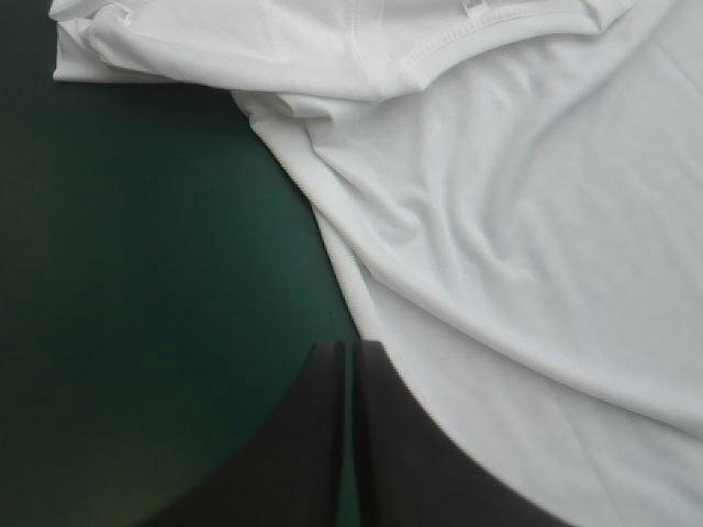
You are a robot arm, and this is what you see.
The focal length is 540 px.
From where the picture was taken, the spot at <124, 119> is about thirty-seven centimetres away.
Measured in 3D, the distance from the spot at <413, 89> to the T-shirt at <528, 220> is twelve centimetres.
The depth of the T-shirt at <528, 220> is thirty-five centimetres.
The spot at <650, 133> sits thirty-seven centimetres from the camera.
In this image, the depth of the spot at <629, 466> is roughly thirty-two centimetres.
